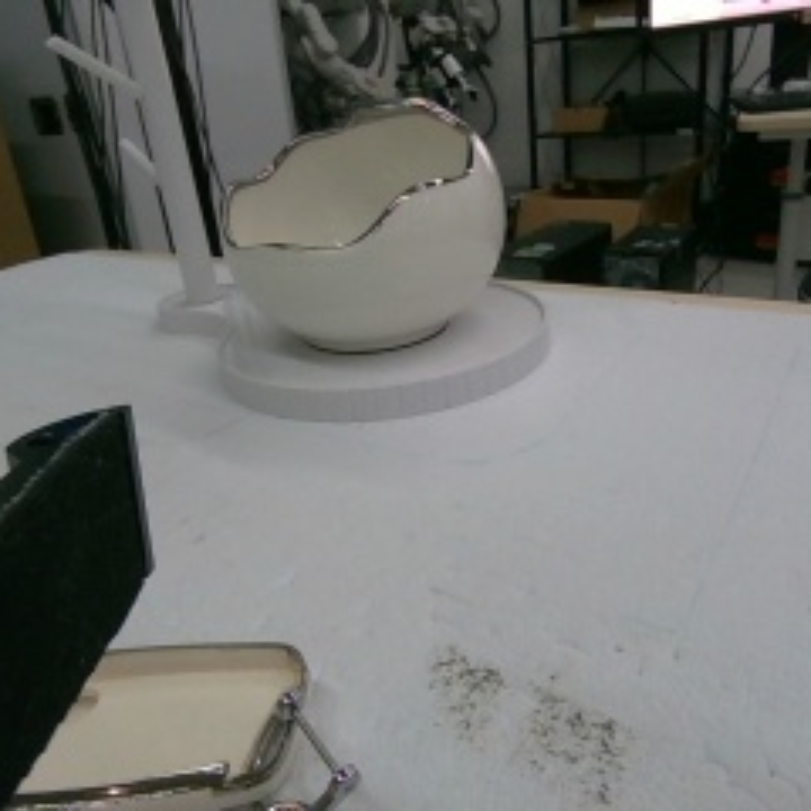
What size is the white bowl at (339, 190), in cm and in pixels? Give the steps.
Physical span ≈ 12.2 cm
Edges: (244, 291), (497, 178)
Span in the image = √((497 − 244)² + (291 − 178)²) = 277 px
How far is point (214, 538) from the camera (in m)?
0.240
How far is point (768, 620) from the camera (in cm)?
18.0
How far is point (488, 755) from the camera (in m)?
0.155
